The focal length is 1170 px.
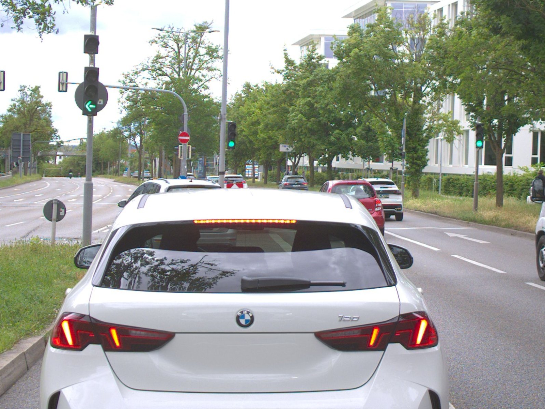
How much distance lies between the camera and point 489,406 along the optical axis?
26.4 ft

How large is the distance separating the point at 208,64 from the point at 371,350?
7007 centimetres

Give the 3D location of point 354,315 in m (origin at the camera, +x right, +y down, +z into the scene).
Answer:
(0.32, 0.44, 4.64)

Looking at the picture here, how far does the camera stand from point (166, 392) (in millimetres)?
4647

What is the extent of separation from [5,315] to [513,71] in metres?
30.5

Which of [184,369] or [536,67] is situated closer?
[184,369]

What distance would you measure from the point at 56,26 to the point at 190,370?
9227 millimetres

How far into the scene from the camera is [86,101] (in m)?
20.8

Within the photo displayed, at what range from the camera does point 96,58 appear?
2075cm

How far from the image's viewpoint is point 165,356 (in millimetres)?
4658

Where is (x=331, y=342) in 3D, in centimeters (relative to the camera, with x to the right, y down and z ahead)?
(23, 54, 459)

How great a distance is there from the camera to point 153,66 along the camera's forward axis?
77096 mm

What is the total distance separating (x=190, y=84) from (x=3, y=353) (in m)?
54.9

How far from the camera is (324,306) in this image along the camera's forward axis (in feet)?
15.2

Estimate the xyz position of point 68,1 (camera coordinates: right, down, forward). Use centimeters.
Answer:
(-249, -246, 1427)

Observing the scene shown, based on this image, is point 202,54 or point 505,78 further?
point 202,54

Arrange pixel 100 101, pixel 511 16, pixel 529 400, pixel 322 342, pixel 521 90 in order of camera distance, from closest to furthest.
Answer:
pixel 322 342 < pixel 529 400 < pixel 100 101 < pixel 511 16 < pixel 521 90

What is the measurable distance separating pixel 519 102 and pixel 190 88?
25327 millimetres

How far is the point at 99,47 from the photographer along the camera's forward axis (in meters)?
20.5

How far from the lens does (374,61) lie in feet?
199

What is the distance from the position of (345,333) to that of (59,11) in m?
10.4

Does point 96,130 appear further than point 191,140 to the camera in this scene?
No

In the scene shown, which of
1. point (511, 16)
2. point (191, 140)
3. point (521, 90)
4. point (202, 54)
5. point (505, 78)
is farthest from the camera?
point (202, 54)
